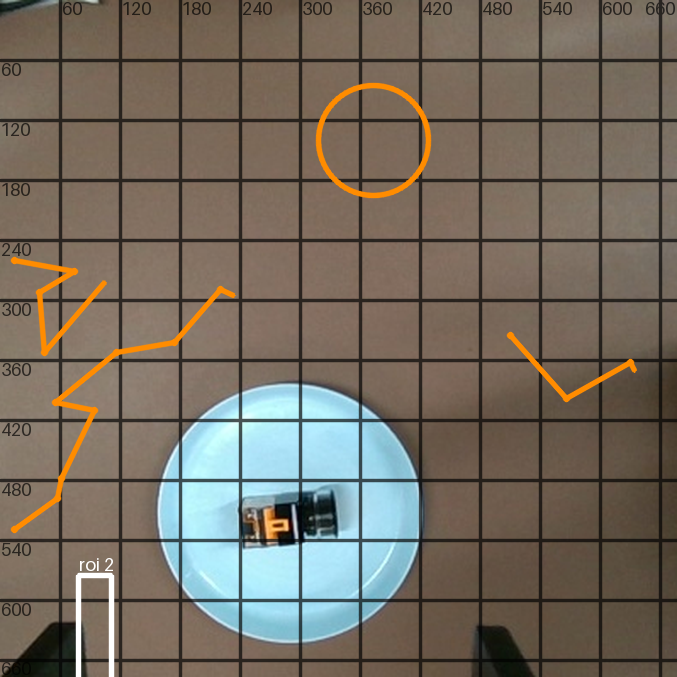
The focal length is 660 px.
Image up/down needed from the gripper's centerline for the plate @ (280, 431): up
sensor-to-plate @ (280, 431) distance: 46.6 centimeters
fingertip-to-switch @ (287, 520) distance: 27.9 centimeters
